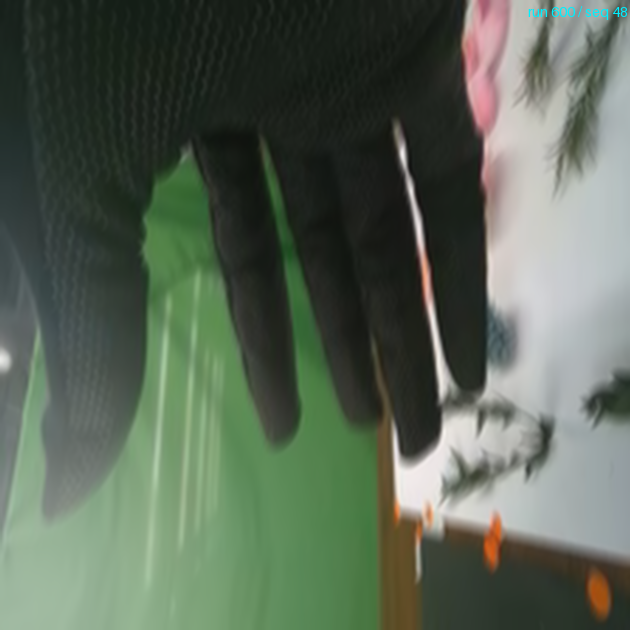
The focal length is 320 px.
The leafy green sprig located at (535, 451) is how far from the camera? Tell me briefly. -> The camera is 24 centimeters from the leafy green sprig located at (535, 451).
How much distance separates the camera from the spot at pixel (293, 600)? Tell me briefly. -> About 52 centimeters from the camera.
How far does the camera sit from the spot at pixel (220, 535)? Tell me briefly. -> 54 centimeters or so.
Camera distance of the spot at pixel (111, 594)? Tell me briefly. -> Roughly 52 centimeters.
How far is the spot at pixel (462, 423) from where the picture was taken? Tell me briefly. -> Roughly 32 centimeters.
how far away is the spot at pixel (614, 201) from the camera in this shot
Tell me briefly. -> Around 19 centimeters.
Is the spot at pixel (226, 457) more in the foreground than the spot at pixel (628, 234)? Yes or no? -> no
